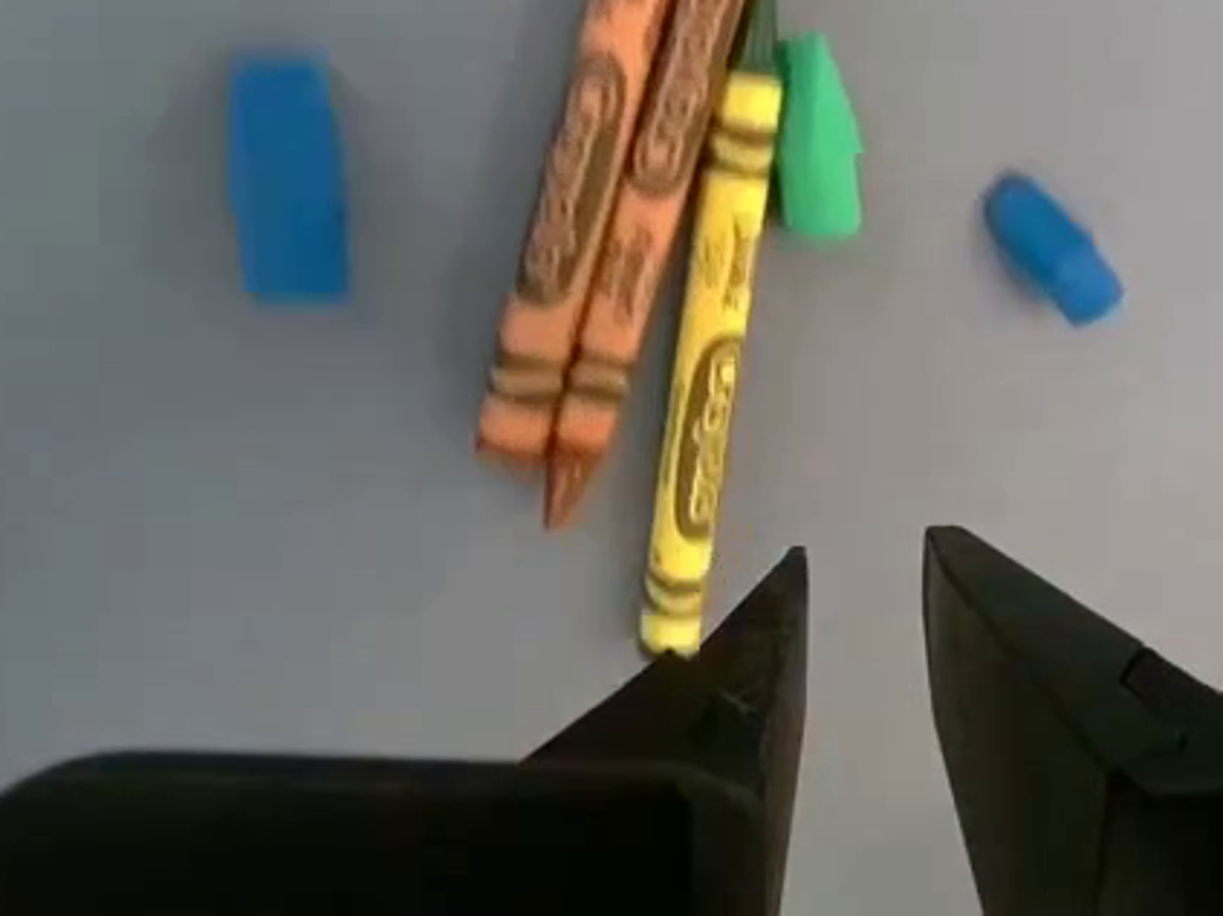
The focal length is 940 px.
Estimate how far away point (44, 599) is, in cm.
10.7
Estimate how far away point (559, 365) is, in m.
0.114
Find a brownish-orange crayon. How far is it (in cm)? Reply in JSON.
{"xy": [562, 270], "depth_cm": 11.0}
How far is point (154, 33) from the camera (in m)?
0.093
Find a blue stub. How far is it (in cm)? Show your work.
Position in the image: (287, 192)
Edges: (279, 56), (293, 301)
Size in pixels = sqrt((293 - 279)^2 + (301 - 56)^2) = 245 px
Actual size: about 2.5 cm
Distance = focal length * actual size / size in pixels = 940 * 2.5 / 245 = 9.6 cm
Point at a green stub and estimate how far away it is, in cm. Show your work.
Position in the image: (819, 134)
Edges: (819, 36), (819, 238)
Size in pixels = 238 - 36 = 202 px
Actual size: about 2.4 cm
Distance = focal length * actual size / size in pixels = 940 * 2.4 / 202 = 11.2 cm
